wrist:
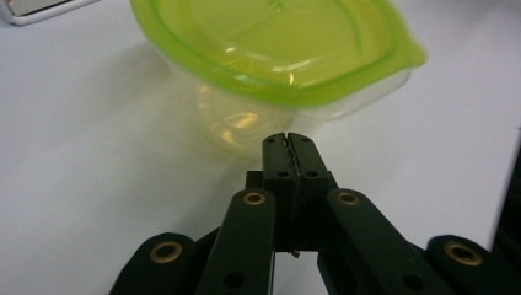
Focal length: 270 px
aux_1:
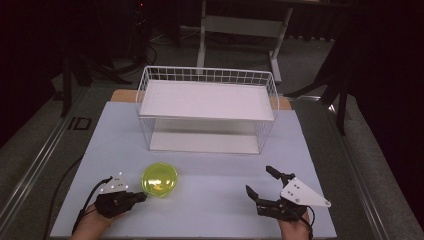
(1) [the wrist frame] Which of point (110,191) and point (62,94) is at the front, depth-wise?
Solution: It looks like point (110,191) is nearer.
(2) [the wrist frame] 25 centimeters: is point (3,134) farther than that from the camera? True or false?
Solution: False
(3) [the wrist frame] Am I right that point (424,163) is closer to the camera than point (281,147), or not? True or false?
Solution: False
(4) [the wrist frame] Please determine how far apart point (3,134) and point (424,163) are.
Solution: Roughly 21.9 centimeters.
